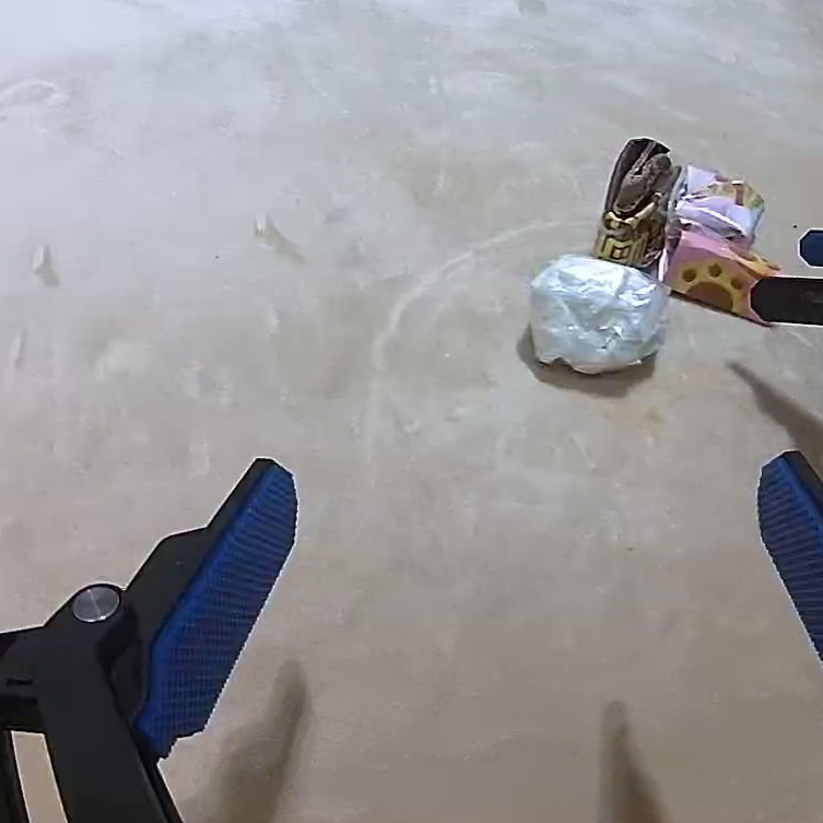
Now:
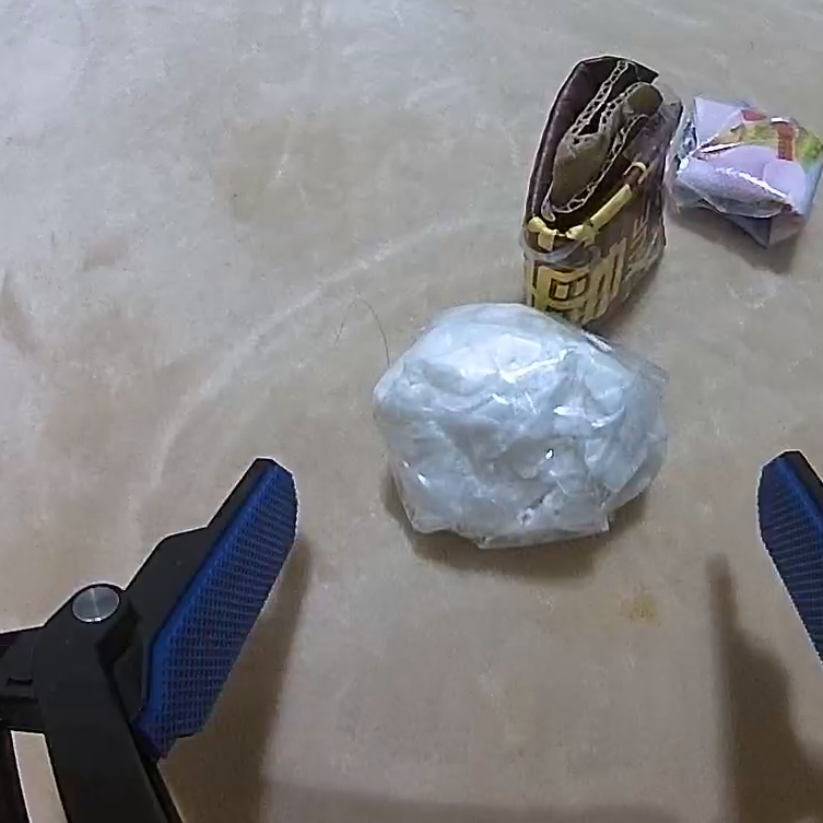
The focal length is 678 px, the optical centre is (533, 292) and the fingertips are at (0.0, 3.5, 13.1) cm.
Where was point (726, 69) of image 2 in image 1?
[707, 150]
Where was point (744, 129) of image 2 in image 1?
[716, 187]
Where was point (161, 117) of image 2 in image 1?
[352, 140]
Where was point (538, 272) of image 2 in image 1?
[606, 242]
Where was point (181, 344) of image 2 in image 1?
[397, 268]
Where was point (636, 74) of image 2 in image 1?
[659, 149]
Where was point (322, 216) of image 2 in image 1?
[470, 211]
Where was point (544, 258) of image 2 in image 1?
[612, 233]
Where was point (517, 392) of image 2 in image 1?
[603, 285]
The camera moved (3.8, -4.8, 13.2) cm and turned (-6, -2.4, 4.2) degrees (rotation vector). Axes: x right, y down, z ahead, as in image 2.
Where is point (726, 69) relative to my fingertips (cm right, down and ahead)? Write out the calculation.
Match in image 1: (707, 150)
Lens distortion: too large to triangulate
Depth ~ 27.7 cm
Right of the camera ~ 8.5 cm
Down from the camera ~ -9.8 cm
From the fingertips = (right, down, depth) - fingertips = (8.5, -9.8, 27.7) - (0.0, 3.5, 13.1) = (8.5, -13.3, 14.6) cm
Would the fingertips close on that exact spot? no
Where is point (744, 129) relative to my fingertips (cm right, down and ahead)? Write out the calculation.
Match in image 1: (716, 187)
Lens distortion: small
Without the rotation = (716, 187) rotated by (6, 2.4, -4.2) degrees = (740, 96)
Shift in y = 96 - 129 = -33 px
Pixels from centre = 96 - 292 = -196 px
Depth = (focal length * move down - pixels from centre * move ahead) / shift = (678 * (-4.8) - (-196) * 13.2) / (-33) = (-3254.4 - (-2587.2)) / (-33) = -667.2 / (-33) = 20.2 cm
Right of the camera ~ 6.7 cm
Down from the camera ~ -5.2 cm
From the fingertips = (right, down, depth) - fingertips = (6.7, -5.2, 20.2) - (0.0, 3.5, 13.1) = (6.7, -8.7, 7.1) cm
Would the fingertips close on that exact spot? no
